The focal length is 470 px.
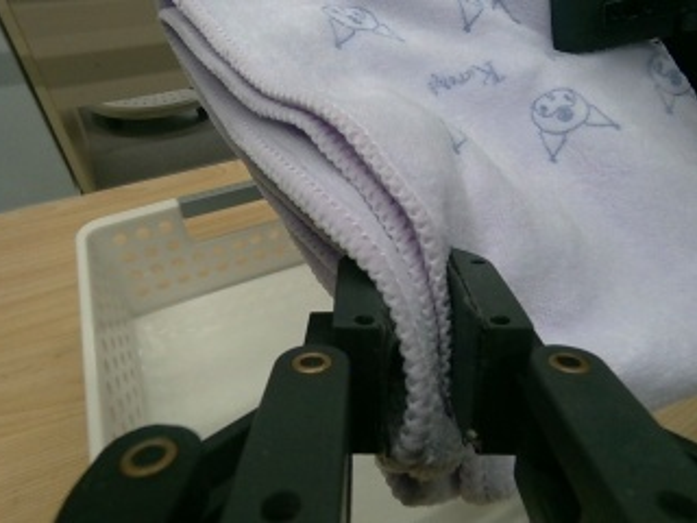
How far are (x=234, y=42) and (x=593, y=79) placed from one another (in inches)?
5.05

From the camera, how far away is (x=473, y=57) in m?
0.163

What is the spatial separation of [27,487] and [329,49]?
0.943ft

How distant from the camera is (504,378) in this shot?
0.250 feet

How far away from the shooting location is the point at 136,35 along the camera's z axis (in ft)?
4.060

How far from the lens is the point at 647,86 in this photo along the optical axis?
0.172 meters

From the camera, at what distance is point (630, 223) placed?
0.481 ft

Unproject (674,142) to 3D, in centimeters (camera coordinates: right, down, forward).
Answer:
(11.7, -4.3, 16.5)

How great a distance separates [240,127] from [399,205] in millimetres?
44

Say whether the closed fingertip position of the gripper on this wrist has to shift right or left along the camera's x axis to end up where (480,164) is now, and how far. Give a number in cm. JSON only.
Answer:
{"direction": "right", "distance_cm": 2.2}

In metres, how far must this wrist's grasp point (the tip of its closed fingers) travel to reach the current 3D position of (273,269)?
0.287

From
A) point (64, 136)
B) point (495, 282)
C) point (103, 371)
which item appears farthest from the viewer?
point (64, 136)

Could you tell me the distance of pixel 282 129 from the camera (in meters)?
0.108

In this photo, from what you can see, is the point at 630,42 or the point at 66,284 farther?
the point at 66,284

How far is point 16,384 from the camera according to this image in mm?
318

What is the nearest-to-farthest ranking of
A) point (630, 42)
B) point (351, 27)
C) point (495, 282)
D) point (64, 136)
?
point (495, 282) < point (351, 27) < point (630, 42) < point (64, 136)

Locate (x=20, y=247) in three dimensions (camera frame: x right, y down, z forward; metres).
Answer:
(-0.289, -0.013, 0.423)

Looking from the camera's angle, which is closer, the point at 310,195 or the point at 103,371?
the point at 310,195

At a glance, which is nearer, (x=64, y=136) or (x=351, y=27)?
(x=351, y=27)

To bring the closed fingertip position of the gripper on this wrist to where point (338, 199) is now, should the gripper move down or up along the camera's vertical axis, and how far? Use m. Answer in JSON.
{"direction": "up", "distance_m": 0.020}

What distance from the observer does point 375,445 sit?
79mm

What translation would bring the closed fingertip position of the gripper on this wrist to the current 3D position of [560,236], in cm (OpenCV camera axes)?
(4.5, -1.4, 1.3)

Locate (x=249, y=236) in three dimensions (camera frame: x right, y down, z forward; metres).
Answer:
(-0.076, -0.019, 0.365)

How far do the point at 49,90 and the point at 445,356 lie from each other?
56.51 inches

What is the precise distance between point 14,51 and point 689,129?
1395 mm

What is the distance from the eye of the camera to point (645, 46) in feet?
0.585

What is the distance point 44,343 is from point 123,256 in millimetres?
90
